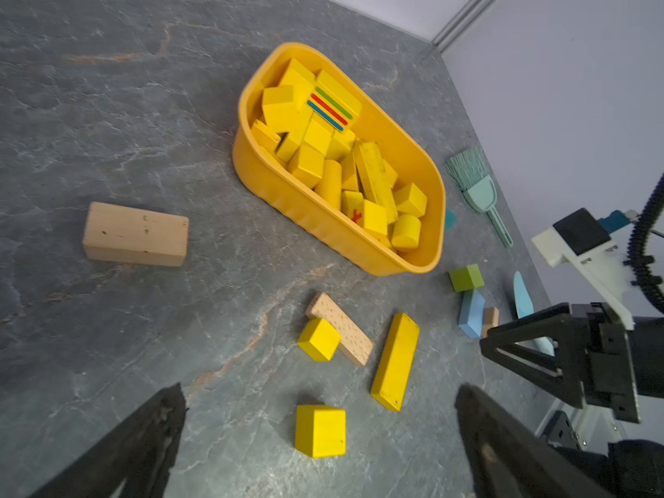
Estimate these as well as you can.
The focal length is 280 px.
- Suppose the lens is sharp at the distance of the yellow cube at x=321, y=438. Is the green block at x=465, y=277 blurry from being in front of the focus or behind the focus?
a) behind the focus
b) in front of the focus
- a
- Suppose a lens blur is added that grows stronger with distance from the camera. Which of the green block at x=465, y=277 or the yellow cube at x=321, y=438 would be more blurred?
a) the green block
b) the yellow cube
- a
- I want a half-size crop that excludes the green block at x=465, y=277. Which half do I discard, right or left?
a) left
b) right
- b
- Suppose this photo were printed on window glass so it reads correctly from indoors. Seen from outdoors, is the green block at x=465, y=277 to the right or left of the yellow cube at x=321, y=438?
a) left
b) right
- a
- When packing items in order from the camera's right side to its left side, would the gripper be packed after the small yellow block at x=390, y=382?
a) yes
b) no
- a
